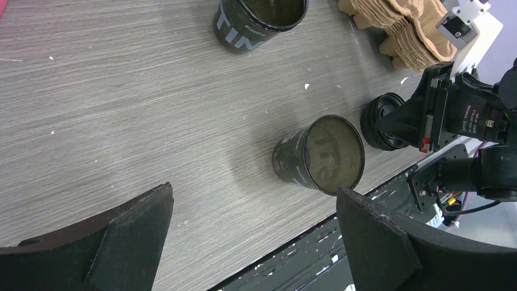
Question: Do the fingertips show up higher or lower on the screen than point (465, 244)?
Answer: Higher

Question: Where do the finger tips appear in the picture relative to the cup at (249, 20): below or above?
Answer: Below

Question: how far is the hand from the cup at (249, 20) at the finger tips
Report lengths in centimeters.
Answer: Roughly 19.7 centimeters

